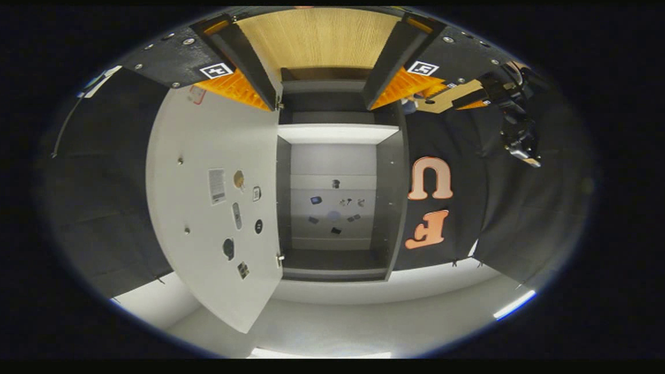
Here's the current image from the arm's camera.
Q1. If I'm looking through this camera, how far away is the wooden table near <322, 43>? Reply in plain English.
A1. Approximately 14.5 inches.

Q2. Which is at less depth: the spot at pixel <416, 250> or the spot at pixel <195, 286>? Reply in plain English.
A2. The nearer one is the spot at pixel <195, 286>.

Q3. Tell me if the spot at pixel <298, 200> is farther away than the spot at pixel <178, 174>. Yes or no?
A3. yes

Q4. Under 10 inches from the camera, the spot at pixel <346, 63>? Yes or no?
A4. no

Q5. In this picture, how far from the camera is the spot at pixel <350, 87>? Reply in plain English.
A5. 21.5 inches, roughly.

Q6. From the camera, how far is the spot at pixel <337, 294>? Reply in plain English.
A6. Maybe 66.9 inches.

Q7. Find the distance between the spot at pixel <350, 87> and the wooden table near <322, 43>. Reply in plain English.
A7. Straight line: 8.2 inches.

